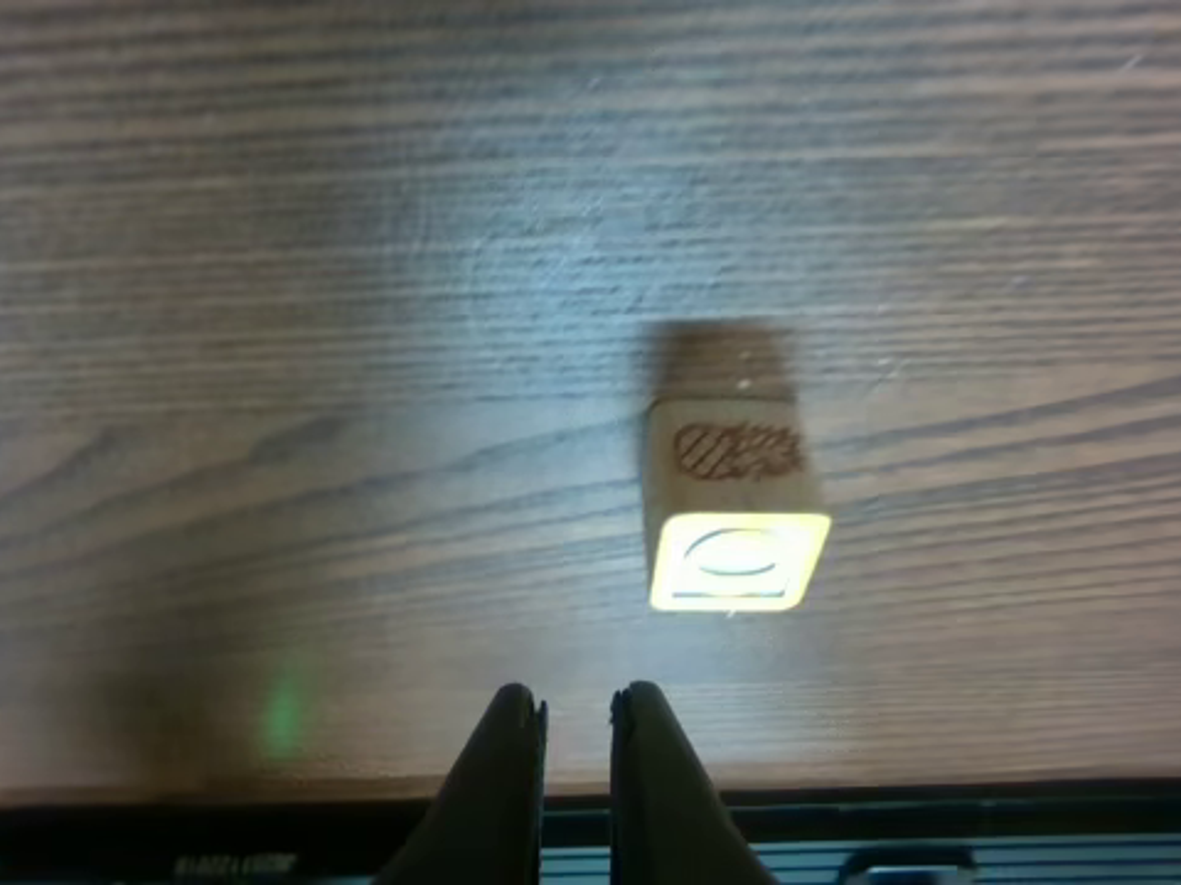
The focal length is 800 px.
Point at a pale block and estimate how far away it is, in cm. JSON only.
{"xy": [739, 522], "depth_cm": 14.1}
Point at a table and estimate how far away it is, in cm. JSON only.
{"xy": [148, 296], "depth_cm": 14.3}
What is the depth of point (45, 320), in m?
0.147
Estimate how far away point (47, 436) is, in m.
0.169
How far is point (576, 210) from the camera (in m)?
0.131
